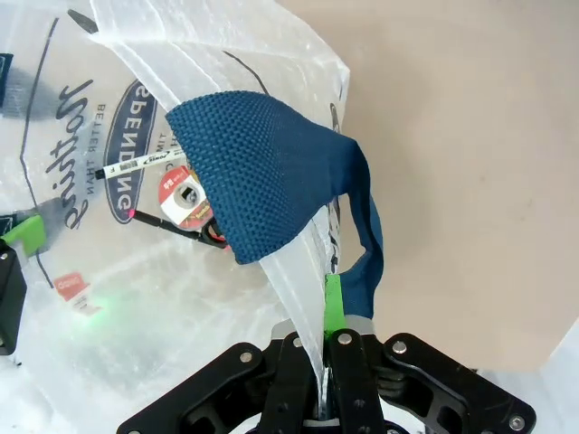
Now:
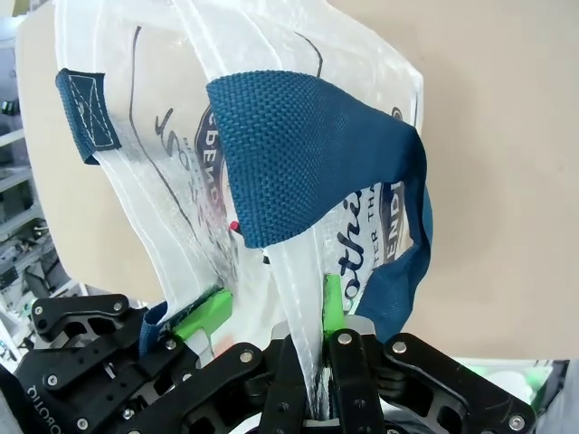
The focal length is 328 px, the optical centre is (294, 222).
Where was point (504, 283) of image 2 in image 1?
[413, 281]
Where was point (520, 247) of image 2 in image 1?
[435, 249]
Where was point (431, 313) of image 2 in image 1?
hidden
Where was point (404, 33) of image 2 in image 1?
[360, 21]
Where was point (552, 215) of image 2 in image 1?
[472, 224]
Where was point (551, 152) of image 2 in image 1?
[482, 163]
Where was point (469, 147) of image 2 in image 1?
[399, 142]
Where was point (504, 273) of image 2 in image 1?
[414, 271]
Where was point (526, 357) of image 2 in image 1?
hidden
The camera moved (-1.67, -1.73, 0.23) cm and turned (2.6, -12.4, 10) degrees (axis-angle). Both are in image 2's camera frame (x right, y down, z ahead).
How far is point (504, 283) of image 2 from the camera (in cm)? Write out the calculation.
Match in image 1: (413, 281)
Lens distortion: too large to triangulate
Estimated depth ≈ 33.9 cm
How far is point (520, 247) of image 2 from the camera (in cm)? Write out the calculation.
Match in image 1: (435, 249)
Lens distortion: too large to triangulate
Estimated depth ≈ 31.9 cm
